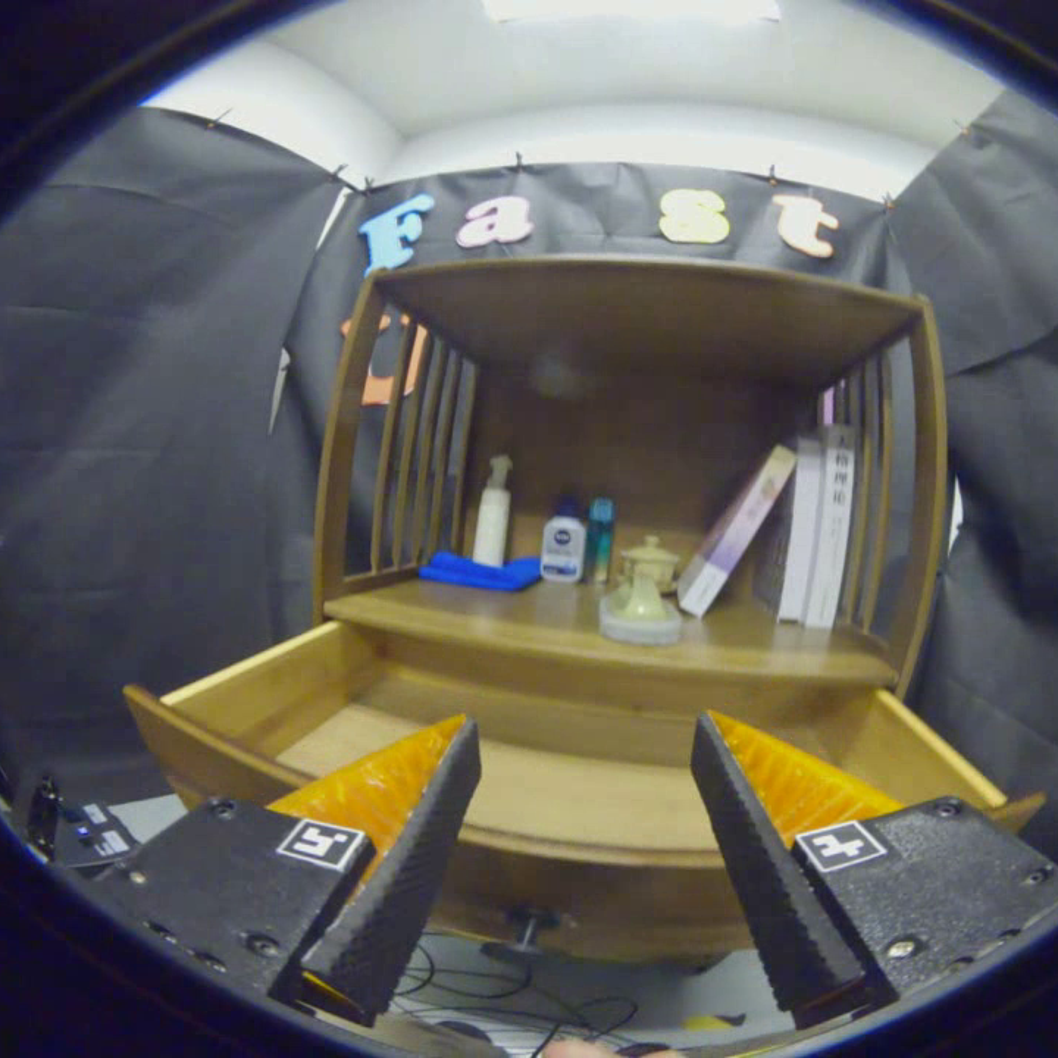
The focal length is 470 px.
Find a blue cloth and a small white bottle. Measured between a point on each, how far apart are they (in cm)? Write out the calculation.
Blue cloth: at (456, 570), depth ~ 59.1 cm
Small white bottle: at (495, 501), depth ~ 69.0 cm
Gap across the image ~ 11.4 cm
Depth gap = 69.0 - 59.1 = 9.9 cm
Total distance = sqrt(gap across the image**2 + depth gap**2) = sqrt(11.4**2 + 9.9**2) = 15.1 cm
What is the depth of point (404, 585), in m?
0.536
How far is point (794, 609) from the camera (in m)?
0.521
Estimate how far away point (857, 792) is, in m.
0.084
